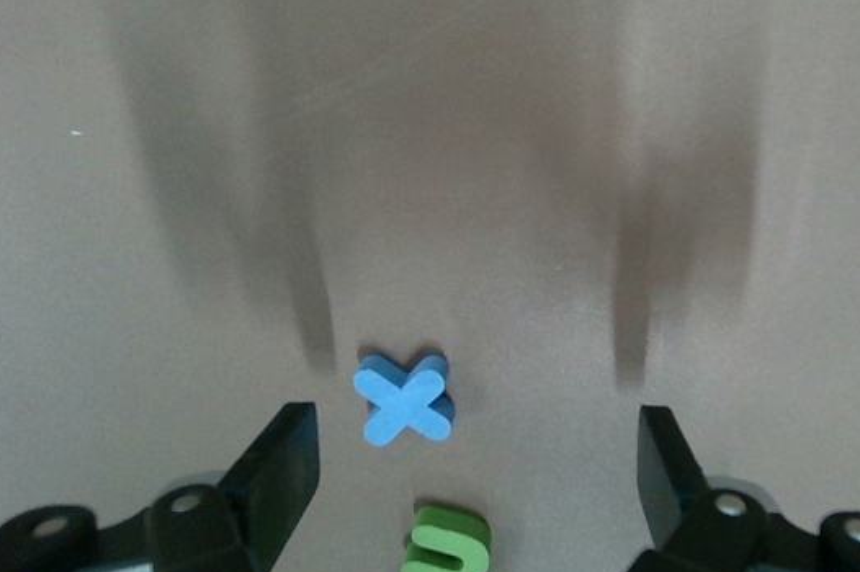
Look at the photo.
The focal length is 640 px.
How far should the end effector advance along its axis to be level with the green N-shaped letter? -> 2.0 cm
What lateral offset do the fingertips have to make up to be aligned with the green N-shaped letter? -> Left by 1.0 cm
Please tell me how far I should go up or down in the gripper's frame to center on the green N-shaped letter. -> Down by 4.3 cm
